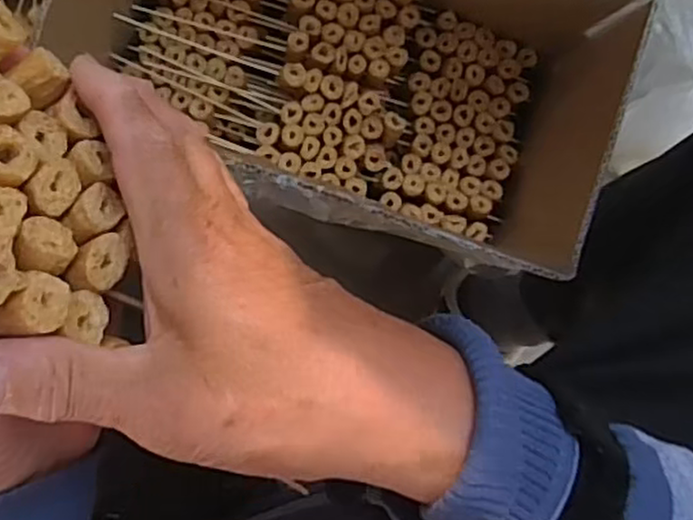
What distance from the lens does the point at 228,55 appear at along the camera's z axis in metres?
0.59

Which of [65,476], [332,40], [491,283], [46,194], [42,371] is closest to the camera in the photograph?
[42,371]

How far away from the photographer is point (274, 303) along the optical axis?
0.21 m

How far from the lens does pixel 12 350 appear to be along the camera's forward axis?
0.19m

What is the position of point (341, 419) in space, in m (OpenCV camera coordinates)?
(-0.002, 0.043, 0.203)

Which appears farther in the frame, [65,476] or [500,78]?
[500,78]

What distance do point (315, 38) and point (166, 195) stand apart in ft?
1.32

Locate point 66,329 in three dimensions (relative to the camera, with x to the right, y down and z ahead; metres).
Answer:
(-0.084, 0.020, 0.209)

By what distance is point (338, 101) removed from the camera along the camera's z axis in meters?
0.58

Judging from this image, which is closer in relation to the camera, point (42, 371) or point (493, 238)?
point (42, 371)

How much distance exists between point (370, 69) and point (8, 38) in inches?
15.61

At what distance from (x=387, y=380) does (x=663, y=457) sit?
0.343 ft

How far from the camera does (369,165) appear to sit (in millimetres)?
587

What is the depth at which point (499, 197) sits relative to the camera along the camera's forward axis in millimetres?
622

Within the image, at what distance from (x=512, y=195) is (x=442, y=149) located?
0.236 ft

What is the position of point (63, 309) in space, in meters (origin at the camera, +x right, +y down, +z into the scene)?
(-0.083, 0.014, 0.204)

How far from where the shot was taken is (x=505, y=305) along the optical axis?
2.091 feet

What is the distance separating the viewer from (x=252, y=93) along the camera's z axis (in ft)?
1.96

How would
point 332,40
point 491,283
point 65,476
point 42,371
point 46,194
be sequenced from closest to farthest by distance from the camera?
point 42,371 < point 46,194 < point 65,476 < point 332,40 < point 491,283

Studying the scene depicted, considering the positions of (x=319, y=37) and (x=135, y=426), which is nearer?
(x=135, y=426)

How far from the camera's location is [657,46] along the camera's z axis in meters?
0.71

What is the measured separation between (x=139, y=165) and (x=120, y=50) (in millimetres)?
431
